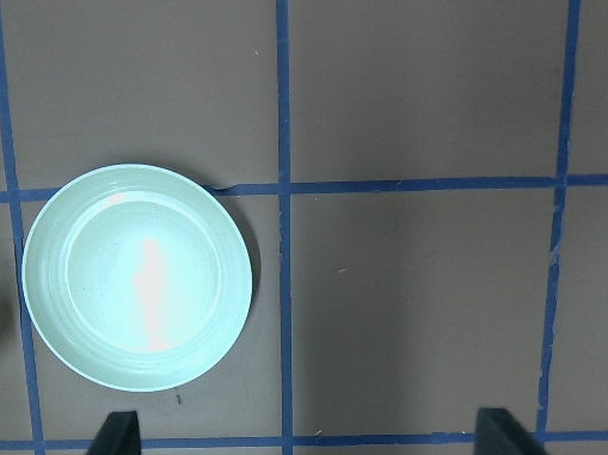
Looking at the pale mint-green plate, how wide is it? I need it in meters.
0.197 metres
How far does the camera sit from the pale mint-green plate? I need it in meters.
0.495 metres
